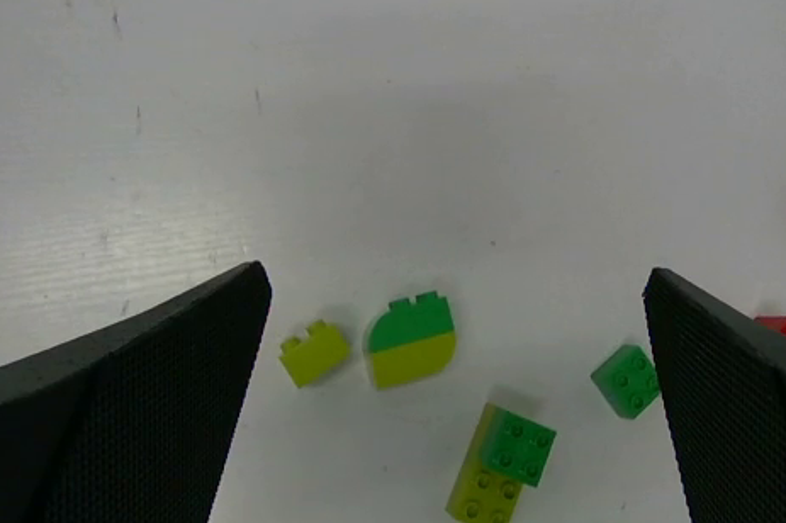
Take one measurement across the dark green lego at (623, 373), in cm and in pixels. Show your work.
True size: about 3.5 cm
Opposite edges: (609, 356), (648, 404)
Size in the image = sqrt((648 - 609)^2 + (404 - 356)^2) = 62 px
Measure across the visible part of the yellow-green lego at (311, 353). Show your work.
True size: about 3.3 cm
Opposite edges: (285, 369), (342, 335)
Size in the image = sqrt((342 - 285)^2 + (369 - 335)^2) = 66 px
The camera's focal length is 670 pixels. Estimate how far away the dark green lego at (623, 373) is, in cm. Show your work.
Depth = focal length * true size / size in the image = 670 * 3.5 / 62 = 37.8 cm
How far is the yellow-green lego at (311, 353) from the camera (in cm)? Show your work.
Depth = focal length * true size / size in the image = 670 * 3.3 / 66 = 33.5 cm
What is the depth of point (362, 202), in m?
0.39
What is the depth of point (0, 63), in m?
0.35
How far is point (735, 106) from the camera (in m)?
0.48
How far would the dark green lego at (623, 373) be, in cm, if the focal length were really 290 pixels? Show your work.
Depth = focal length * true size / size in the image = 290 * 3.5 / 62 = 16.4 cm
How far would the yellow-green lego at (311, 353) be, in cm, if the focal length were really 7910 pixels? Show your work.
Depth = focal length * true size / size in the image = 7910 * 3.3 / 66 = 395.5 cm
